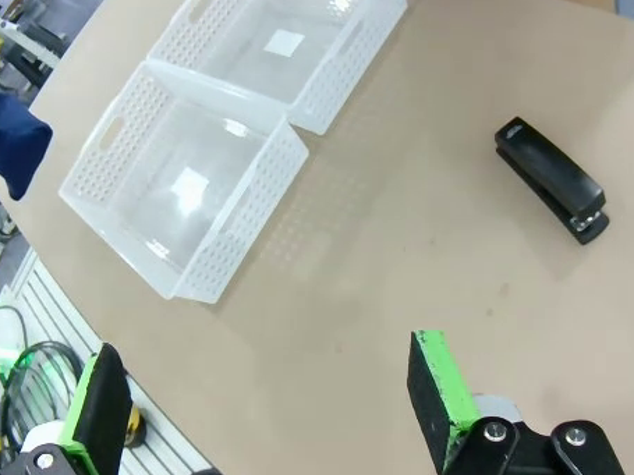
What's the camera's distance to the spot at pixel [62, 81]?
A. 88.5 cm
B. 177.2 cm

A.

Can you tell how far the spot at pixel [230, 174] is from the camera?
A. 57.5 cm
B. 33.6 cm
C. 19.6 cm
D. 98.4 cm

A.

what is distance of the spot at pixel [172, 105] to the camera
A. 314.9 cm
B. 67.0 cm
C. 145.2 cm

B.

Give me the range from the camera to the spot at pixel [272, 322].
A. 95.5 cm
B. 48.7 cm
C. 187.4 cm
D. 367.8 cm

B.

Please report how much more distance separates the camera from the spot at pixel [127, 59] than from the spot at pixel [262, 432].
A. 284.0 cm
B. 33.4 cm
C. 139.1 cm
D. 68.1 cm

B.

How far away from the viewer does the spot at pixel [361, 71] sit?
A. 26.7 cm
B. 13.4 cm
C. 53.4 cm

C.

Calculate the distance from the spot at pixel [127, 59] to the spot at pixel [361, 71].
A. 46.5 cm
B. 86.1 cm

A.

